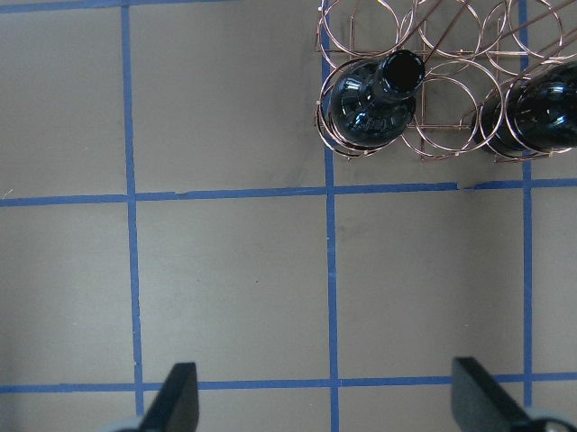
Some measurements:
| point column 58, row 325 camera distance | 52 centimeters |
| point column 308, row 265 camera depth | 51 centimeters |
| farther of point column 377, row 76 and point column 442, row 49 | Point column 442, row 49 |
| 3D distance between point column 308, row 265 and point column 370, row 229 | 9 centimeters |
